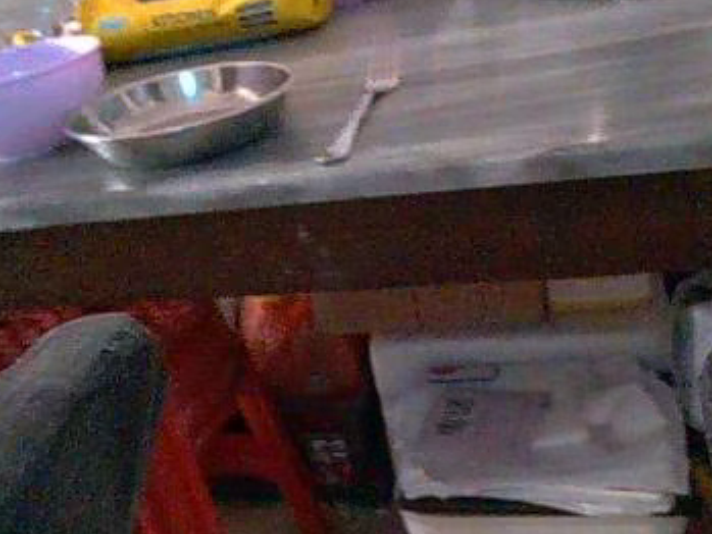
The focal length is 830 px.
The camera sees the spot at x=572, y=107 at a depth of 0.476 m.
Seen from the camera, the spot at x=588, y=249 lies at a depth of 0.467 m.
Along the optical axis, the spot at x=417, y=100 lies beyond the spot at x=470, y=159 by 0.110 m.
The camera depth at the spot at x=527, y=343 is 0.983 m.
